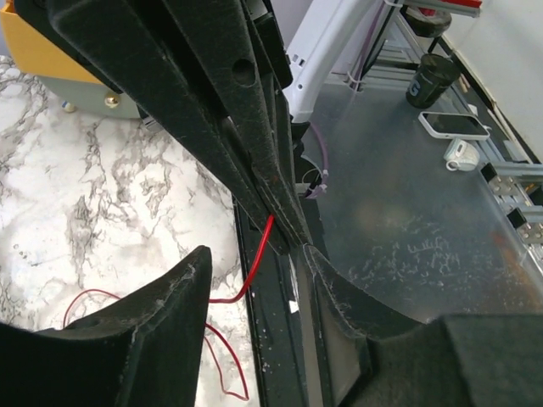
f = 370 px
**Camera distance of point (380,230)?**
As far as I can tell, point (380,230) is 59.0 cm from the camera.

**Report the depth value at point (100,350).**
Point (100,350) has a depth from the camera of 4.8 cm.

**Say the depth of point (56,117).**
In camera coordinates, point (56,117) has a depth of 57.2 cm.

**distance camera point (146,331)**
Along the camera's viewing axis, point (146,331) is 6.7 cm out.

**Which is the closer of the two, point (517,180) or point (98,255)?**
Weighing point (517,180) against point (98,255) for camera distance, the nearer is point (98,255).

